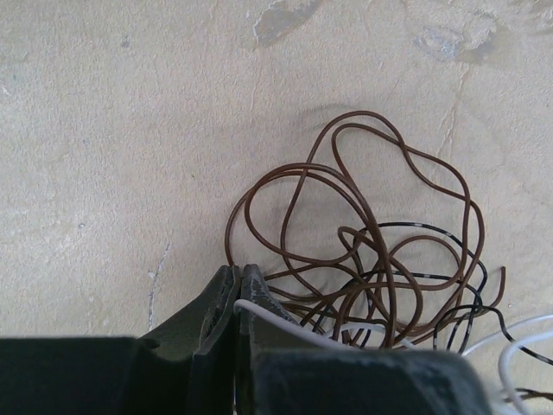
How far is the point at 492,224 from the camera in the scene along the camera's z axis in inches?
7.28

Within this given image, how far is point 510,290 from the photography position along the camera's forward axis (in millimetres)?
188

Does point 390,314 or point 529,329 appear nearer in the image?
point 390,314

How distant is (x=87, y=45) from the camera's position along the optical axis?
13.7 centimetres

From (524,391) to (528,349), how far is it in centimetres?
2.1

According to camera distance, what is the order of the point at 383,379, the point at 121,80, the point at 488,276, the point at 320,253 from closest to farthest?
the point at 383,379 → the point at 121,80 → the point at 320,253 → the point at 488,276

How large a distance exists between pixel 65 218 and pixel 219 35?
94 millimetres

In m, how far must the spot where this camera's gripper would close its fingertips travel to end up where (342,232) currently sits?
0.049

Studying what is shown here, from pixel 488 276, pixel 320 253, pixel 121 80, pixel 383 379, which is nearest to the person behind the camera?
pixel 383 379

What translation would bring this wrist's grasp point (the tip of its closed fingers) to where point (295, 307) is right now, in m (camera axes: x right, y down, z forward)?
(0.022, 0.016, 0.011)

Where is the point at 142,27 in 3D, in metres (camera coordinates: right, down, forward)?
(-0.053, -0.070, 0.142)

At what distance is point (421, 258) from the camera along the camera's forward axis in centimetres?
17.5

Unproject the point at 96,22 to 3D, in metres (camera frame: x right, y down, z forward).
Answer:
(-0.069, -0.070, 0.138)

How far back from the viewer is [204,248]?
14.9 cm

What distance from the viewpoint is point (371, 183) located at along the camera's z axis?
168mm

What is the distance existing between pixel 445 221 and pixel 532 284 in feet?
0.200

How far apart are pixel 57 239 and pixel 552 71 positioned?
0.244 meters

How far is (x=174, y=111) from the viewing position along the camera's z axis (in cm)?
14.6

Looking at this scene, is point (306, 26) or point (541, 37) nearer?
point (306, 26)

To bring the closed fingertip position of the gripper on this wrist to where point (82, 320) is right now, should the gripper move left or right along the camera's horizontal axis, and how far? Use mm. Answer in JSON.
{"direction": "left", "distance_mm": 60}

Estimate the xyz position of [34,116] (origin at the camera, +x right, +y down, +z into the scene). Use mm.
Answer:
(-90, -34, 133)

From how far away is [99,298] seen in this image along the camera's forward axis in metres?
0.139

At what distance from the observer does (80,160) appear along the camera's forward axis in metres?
0.137

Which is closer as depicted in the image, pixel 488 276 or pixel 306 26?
pixel 306 26

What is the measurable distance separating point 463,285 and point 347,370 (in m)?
0.173

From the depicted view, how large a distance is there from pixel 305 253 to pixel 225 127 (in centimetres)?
6.3

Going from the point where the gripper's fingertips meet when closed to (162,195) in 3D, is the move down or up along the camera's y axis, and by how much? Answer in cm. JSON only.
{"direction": "up", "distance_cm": 3.1}
